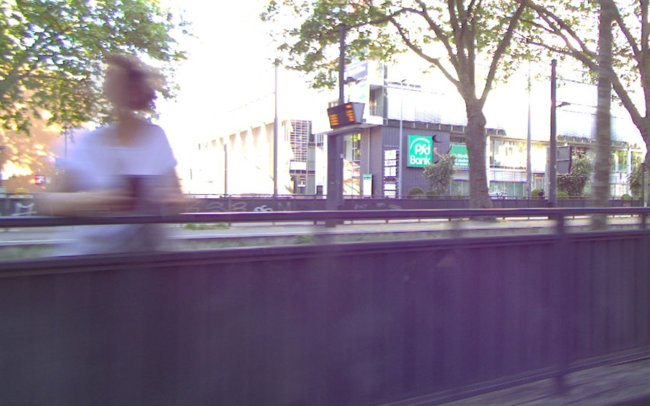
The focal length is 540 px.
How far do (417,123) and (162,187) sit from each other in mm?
45426

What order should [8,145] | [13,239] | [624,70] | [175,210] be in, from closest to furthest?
[175,210] < [13,239] < [624,70] < [8,145]

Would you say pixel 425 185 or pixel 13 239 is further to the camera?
pixel 425 185

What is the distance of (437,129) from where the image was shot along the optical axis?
47171mm

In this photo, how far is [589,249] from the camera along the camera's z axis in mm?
2934

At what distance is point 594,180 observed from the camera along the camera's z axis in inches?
146

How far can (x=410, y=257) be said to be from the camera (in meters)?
9.89

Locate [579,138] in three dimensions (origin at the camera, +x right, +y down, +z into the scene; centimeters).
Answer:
(2741, -659, 5543)

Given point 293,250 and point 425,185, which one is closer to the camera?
point 293,250

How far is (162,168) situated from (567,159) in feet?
141

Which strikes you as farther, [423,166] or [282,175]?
[282,175]

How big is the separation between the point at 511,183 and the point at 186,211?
55.2 metres

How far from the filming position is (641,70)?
75.1ft

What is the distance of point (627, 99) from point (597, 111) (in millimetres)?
23170

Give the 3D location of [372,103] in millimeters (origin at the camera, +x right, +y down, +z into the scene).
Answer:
(4296, -8616, 47973)

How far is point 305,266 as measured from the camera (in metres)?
8.92

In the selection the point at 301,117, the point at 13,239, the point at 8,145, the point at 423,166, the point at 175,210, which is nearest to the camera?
the point at 175,210

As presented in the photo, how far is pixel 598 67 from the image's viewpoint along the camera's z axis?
365 centimetres

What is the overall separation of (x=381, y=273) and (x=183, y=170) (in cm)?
659

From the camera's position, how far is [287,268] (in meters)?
8.39

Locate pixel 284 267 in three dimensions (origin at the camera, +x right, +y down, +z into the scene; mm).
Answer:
(-630, 983, 8720)

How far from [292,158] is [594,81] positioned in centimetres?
6348

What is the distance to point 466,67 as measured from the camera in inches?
748
